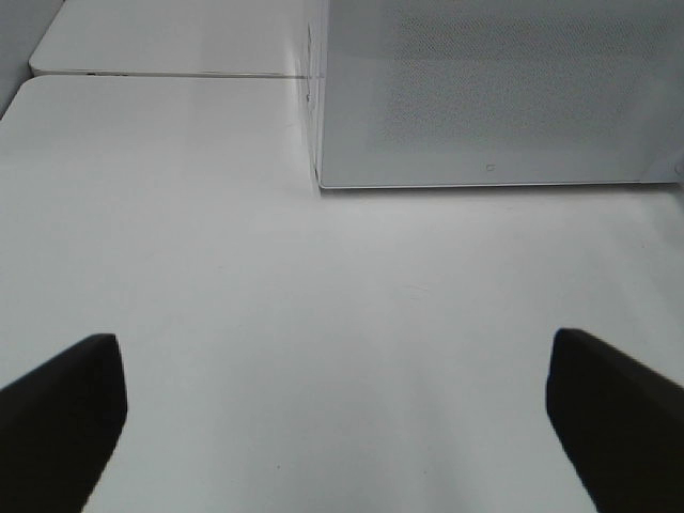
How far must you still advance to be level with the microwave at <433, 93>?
36.9 centimeters
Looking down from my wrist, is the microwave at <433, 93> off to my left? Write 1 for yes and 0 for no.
0
